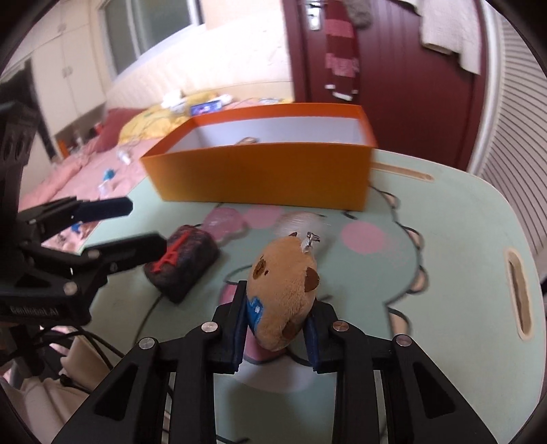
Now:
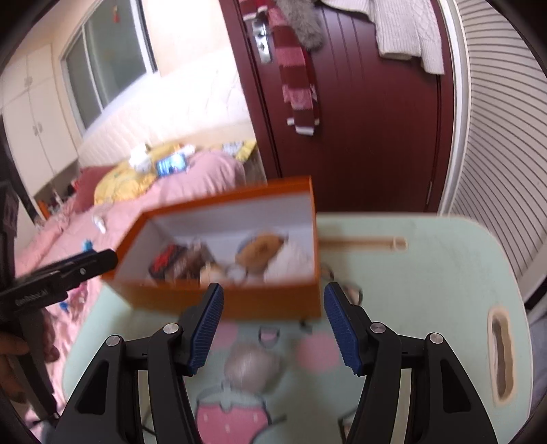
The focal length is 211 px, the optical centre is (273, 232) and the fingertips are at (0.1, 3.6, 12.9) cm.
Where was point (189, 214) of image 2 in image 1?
[236, 122]
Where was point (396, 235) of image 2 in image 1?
[426, 173]
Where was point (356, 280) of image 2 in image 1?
[393, 192]
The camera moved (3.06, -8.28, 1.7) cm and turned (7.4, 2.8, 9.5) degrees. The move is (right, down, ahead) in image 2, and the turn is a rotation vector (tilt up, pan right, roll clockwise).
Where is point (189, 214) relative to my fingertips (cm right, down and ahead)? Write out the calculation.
In image 1: (236, 122)
Lens distortion: too large to triangulate
Estimated depth ~ 25.5 cm
Right of the camera ~ -10.7 cm
Down from the camera ~ -2.3 cm
Offset = (right, down, depth) - fingertips = (-10.7, -2.3, 25.5) - (0.1, 3.6, 12.9) = (-10.8, -5.9, 12.6) cm
Between the fingers? no
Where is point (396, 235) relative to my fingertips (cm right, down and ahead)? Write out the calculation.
In image 1: (426, 173)
Lens distortion: too large to triangulate
Estimated depth ~ 21.0 cm
Right of the camera ~ 14.0 cm
Down from the camera ~ 0.4 cm
Offset = (right, down, depth) - fingertips = (14.0, 0.4, 21.0) - (0.1, 3.6, 12.9) = (13.9, -3.2, 8.1) cm
Between the fingers? no
